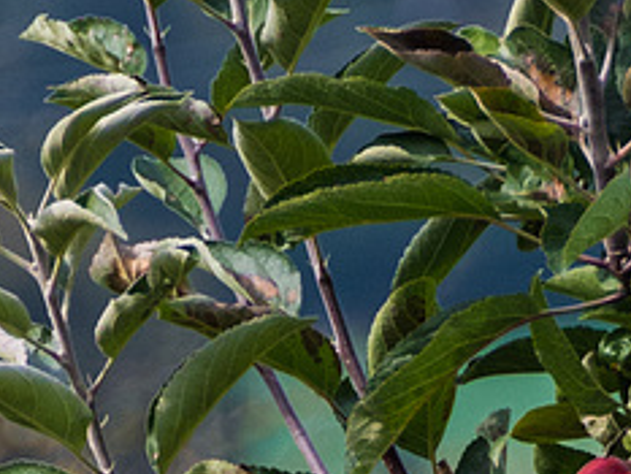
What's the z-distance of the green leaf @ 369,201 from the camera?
1.137 metres

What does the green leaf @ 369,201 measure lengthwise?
0.090 metres

